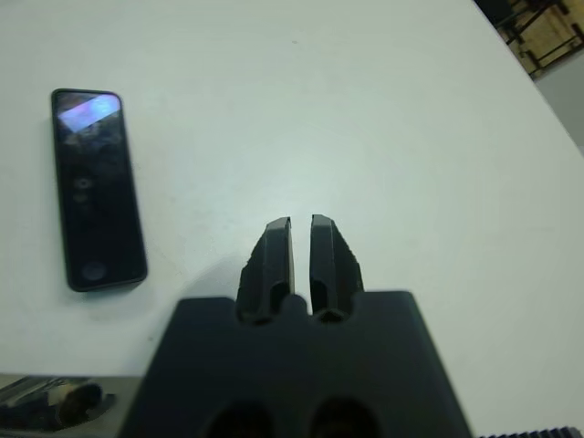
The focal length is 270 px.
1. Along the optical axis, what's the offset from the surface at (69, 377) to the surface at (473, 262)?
Approximately 140 millimetres.
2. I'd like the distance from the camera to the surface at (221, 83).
Approximately 173 millimetres.
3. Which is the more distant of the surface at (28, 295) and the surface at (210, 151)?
The surface at (210, 151).
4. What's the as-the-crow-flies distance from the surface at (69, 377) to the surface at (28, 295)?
Approximately 37 millimetres.
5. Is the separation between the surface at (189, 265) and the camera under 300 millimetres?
Yes.
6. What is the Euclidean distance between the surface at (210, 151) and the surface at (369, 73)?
Approximately 174 millimetres.
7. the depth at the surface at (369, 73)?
Approximately 246 millimetres.
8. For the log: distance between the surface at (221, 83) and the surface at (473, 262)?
Approximately 252 millimetres.
